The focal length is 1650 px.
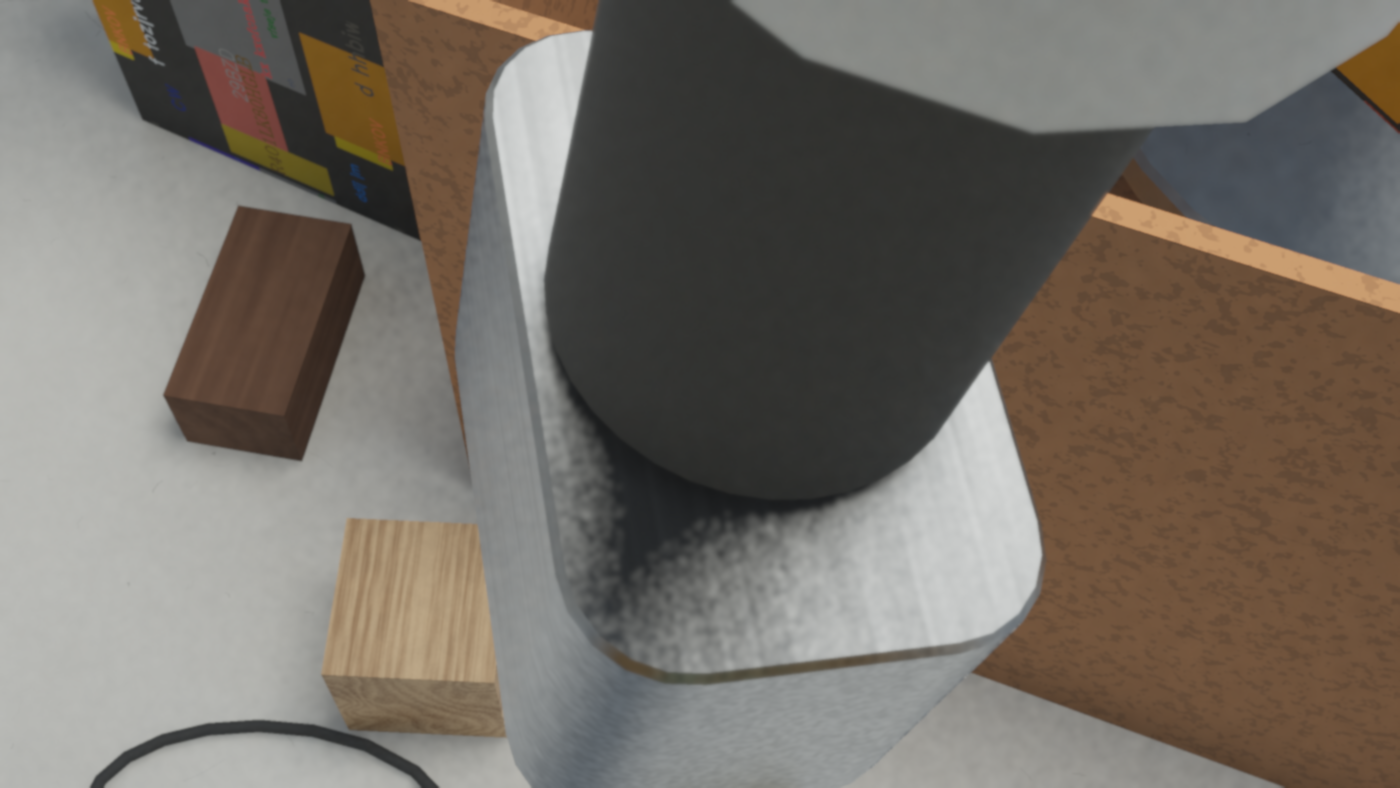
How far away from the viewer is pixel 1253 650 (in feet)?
1.348

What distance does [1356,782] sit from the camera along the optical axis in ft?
1.480

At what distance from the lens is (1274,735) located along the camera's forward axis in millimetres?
446

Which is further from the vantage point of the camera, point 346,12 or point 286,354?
point 286,354

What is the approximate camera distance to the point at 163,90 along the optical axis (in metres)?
0.556

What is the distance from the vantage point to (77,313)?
0.541m

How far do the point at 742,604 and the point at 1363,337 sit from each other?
6.93 inches

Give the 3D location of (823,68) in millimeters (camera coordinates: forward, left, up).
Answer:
(116, -9, 23)

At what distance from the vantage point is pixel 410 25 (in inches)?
12.86

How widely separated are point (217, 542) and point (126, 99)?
7.16 inches

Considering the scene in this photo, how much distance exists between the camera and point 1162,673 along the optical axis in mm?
440

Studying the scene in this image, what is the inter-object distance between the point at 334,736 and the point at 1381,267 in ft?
1.065

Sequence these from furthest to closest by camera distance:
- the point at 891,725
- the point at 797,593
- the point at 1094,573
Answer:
the point at 1094,573 → the point at 891,725 → the point at 797,593

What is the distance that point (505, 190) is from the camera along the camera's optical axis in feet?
0.618

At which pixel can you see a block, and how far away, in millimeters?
[267,333], 505 millimeters

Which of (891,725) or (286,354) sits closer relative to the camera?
(891,725)

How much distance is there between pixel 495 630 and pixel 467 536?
0.780 ft

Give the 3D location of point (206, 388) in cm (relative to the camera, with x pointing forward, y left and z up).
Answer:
(49.4, 14.8, 0.2)
